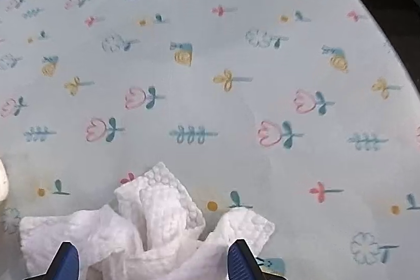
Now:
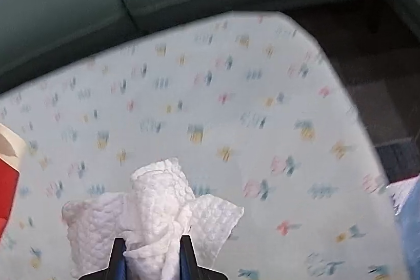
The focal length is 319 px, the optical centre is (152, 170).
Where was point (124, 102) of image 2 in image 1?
[82, 18]
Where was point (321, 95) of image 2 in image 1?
[351, 19]
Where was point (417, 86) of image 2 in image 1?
[408, 49]
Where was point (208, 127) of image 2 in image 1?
[200, 47]
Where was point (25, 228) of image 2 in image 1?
out of view
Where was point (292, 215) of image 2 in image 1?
[329, 173]
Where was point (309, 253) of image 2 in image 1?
[354, 230]
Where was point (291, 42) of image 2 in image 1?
out of view
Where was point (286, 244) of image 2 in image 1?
[323, 217]
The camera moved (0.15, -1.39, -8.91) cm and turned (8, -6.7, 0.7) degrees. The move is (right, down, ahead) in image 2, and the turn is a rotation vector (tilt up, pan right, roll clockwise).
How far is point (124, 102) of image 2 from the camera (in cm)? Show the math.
Match in image 1: (82, 18)
Lens distortion: too large to triangulate
Depth by eye ≈ 33.8 cm
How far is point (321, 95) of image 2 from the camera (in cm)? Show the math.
Match in image 1: (351, 19)
Lens distortion: too large to triangulate
Depth by eye ≈ 25.7 cm
